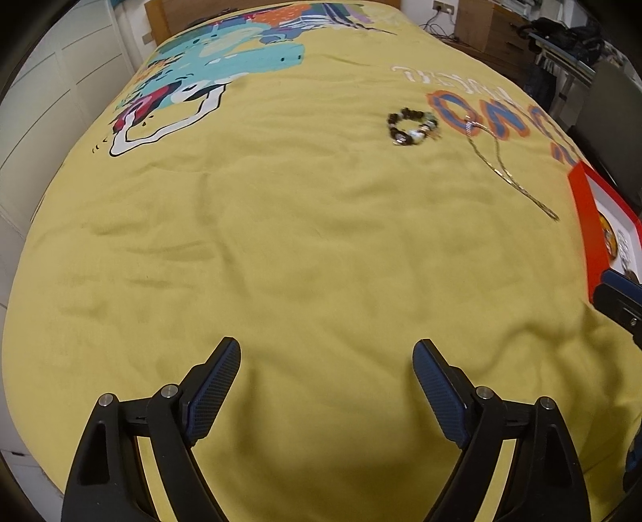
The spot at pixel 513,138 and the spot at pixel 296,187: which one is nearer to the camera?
The spot at pixel 296,187.
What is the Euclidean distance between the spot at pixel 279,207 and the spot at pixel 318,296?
Around 7.8 centimetres.
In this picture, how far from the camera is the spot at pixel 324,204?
Around 18.1 centimetres.
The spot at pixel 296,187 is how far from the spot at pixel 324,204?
Around 2.9 centimetres.
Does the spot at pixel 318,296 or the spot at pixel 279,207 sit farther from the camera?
The spot at pixel 279,207.
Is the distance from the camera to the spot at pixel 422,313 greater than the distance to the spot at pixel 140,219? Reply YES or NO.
NO.
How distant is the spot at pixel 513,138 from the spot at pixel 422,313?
Around 30.2 centimetres.
